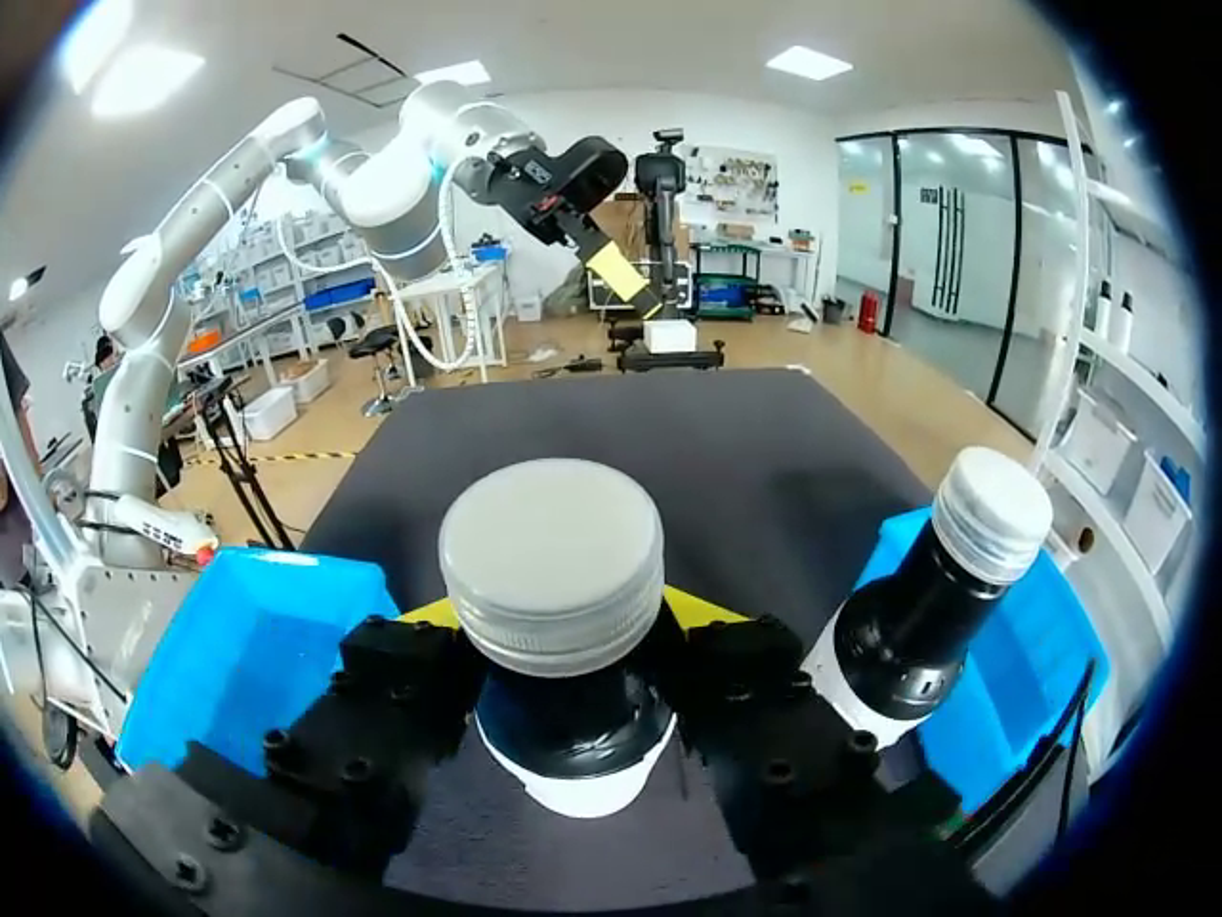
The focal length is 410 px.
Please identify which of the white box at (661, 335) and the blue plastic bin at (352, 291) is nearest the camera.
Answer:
The white box.
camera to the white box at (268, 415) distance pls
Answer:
2.004 metres.
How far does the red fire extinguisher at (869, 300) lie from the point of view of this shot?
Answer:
3.225 metres.
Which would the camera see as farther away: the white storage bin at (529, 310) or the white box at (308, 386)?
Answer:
The white storage bin.
